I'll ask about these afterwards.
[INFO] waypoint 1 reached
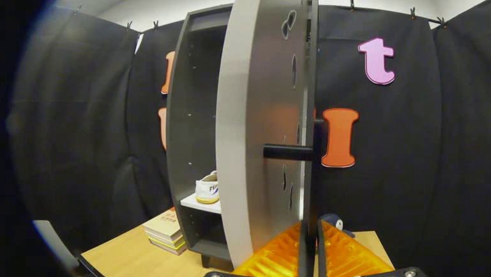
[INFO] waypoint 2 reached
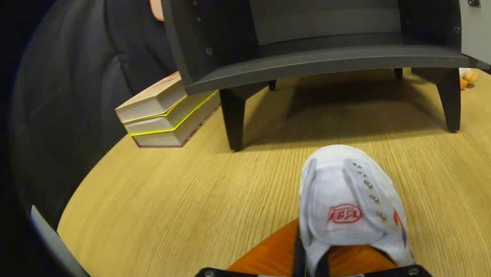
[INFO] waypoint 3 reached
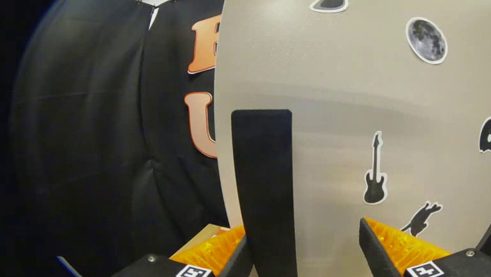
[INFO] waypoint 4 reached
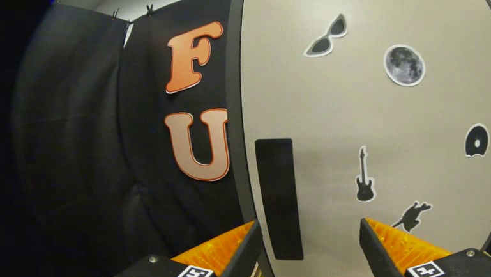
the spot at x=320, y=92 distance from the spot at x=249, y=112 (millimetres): 69
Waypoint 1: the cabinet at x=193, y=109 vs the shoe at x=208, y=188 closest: shoe
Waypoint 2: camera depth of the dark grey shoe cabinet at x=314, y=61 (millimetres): 172
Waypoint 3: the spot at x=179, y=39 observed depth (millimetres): 829
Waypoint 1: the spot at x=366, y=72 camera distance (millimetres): 746
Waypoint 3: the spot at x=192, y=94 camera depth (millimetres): 791
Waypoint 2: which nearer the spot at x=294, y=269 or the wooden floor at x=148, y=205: spot at x=294, y=269
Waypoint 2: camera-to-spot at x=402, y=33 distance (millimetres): 272
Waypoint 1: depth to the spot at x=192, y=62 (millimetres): 581
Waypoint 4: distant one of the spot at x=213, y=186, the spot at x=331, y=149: spot at x=213, y=186
